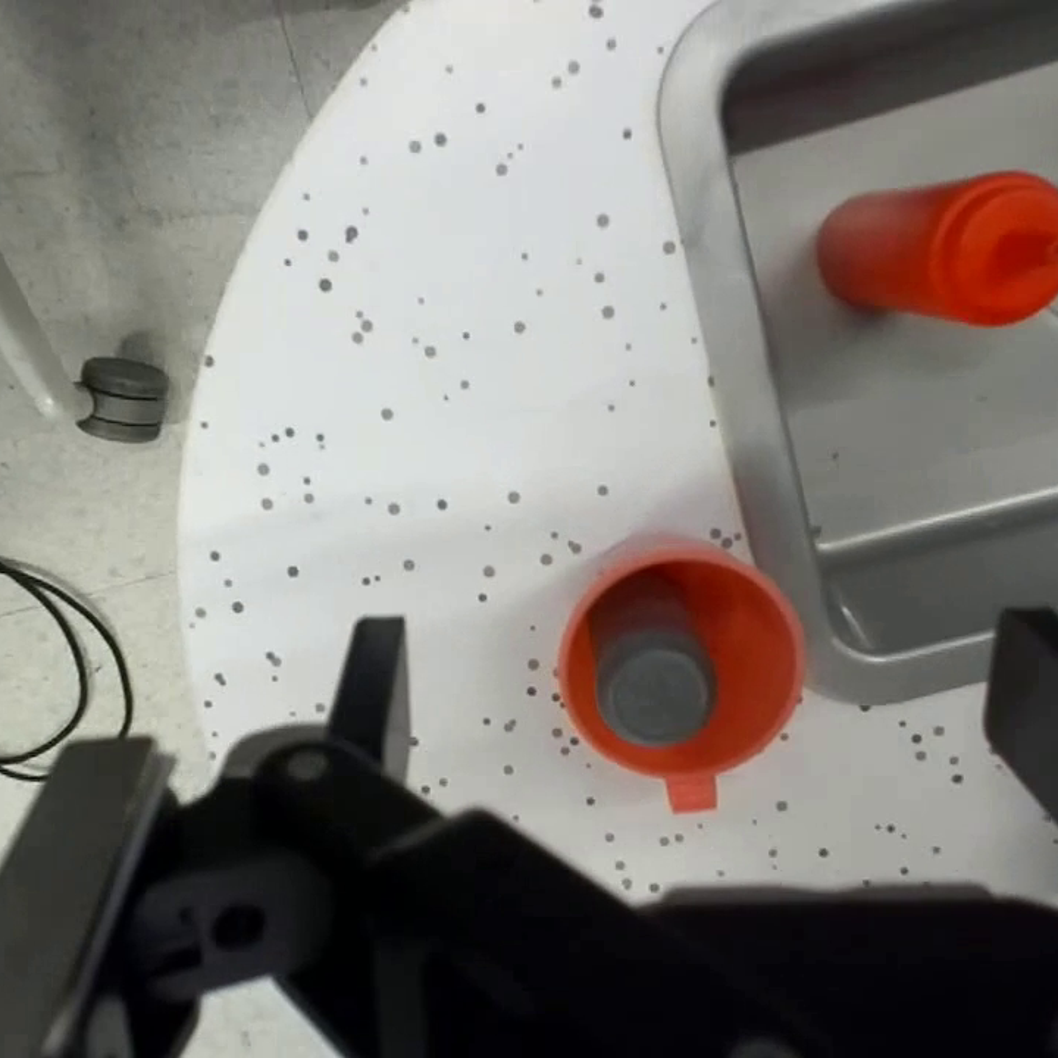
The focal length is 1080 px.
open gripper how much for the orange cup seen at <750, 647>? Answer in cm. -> 5.4 cm, roughly.
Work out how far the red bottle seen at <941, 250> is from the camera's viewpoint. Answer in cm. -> About 23.3 cm from the camera.
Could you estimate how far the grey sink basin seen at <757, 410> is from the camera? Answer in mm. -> About 259 mm from the camera.
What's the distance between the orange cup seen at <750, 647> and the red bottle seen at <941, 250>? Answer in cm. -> approx 9.6 cm
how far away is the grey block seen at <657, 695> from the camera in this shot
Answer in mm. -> 227 mm.
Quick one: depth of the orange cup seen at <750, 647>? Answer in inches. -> 9.6 in from the camera.
